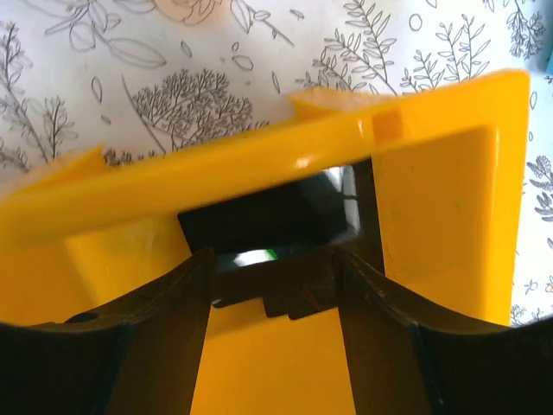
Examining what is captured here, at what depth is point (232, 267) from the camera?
0.524 ft

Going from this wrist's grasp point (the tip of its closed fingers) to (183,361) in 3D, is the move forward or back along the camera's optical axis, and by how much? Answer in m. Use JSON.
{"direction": "back", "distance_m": 0.045}

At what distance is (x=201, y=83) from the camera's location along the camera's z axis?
0.441 ft

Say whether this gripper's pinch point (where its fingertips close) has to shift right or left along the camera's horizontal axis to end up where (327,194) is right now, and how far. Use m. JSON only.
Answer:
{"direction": "right", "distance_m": 0.024}

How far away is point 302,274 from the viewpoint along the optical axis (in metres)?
0.167

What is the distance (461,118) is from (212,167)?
2.18 inches

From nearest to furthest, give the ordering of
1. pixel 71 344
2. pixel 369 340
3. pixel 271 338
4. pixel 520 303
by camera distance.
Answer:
pixel 71 344 < pixel 369 340 < pixel 271 338 < pixel 520 303

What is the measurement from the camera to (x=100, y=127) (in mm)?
133

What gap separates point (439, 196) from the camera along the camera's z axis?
10.3 centimetres

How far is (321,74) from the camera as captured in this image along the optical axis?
141mm

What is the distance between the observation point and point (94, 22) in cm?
12.0

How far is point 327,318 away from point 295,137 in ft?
0.434

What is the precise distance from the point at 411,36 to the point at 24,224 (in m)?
0.152

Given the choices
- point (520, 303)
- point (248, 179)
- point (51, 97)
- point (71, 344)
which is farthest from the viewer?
point (520, 303)

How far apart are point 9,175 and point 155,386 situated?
0.360 feet

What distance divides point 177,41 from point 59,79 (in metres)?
0.046

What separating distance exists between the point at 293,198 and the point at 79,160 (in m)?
0.085

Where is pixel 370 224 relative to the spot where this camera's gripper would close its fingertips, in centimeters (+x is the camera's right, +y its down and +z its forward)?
(4.7, -1.3, 1.5)

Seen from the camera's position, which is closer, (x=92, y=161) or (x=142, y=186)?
(x=142, y=186)

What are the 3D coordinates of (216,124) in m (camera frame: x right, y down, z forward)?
(-0.025, -0.036, 0.141)

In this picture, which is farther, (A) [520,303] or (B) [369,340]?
(A) [520,303]

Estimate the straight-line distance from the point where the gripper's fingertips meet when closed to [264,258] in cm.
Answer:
1.2

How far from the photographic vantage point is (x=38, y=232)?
0.067 m

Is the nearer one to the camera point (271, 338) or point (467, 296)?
point (467, 296)

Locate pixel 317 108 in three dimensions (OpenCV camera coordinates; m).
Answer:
(0.014, -0.035, 0.115)

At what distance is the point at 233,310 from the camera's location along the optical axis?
0.171 metres

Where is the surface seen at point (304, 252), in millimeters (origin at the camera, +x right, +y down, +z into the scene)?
(13, 20, 163)
